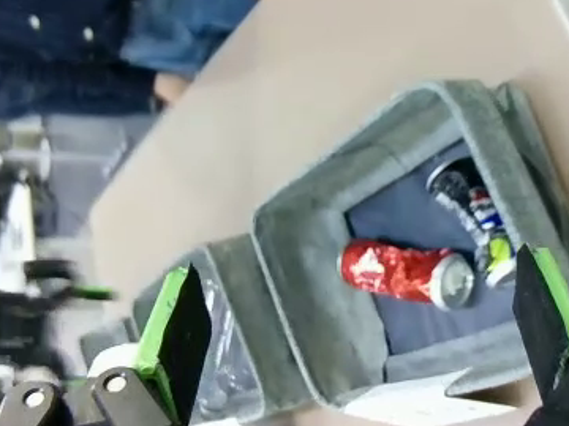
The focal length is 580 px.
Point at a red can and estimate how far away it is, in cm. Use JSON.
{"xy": [437, 276], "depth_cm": 48.5}
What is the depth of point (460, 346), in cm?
49.3
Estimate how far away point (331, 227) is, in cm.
61.2
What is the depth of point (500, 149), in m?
0.402
